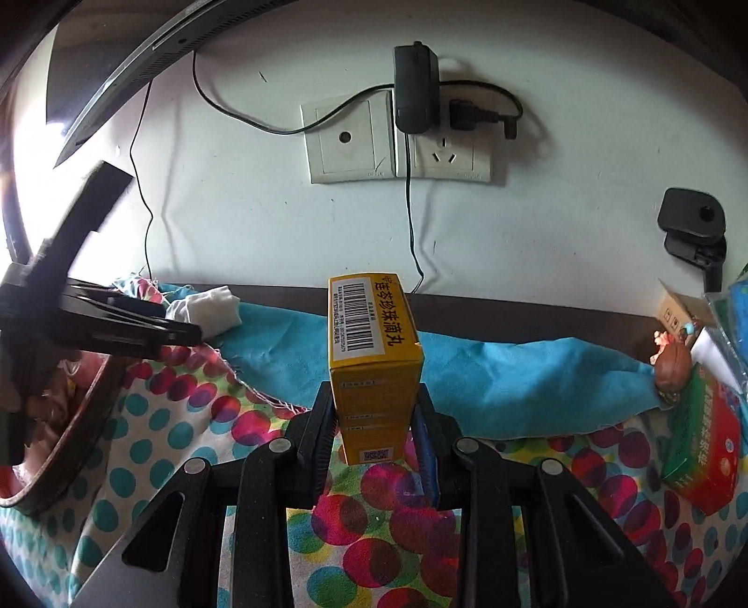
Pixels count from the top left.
- Do you think the cardboard box located at <375, 353> or the polka-dot cloth located at <372, 545> is closer to the camera?
- The cardboard box, by the look of it.
- Please work out how wide the cardboard box located at <375, 353> is. Use m.
- Approximately 0.026 m.
